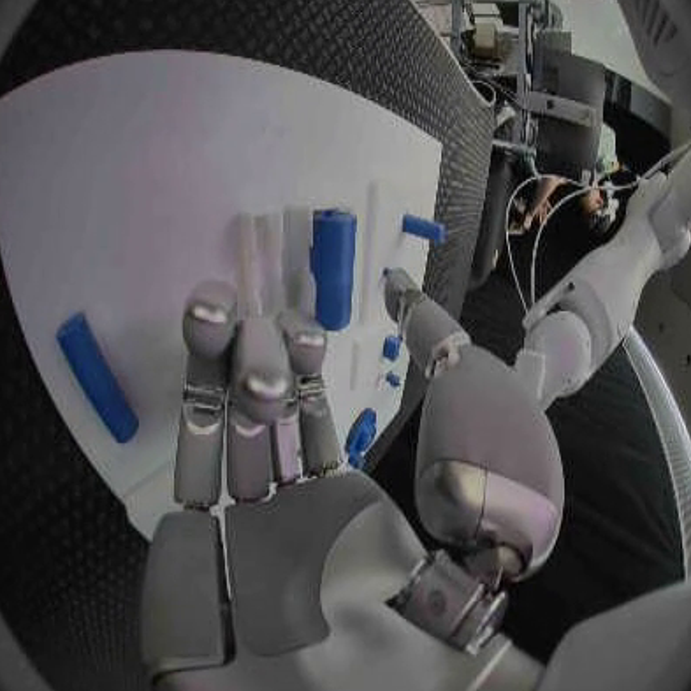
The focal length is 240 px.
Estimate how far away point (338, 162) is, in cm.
14.6
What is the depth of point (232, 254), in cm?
11.4
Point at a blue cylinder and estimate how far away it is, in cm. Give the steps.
Location: (334, 264)
Edges: (311, 269), (353, 271)
Apparent span = √((353 - 311)² + (271 - 269)²) = 42 px
True span ≈ 2.6 cm
Depth = focal length × true span / apparent span = 240 × 2.6 / 42 = 14.9 cm
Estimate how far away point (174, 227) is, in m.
0.087
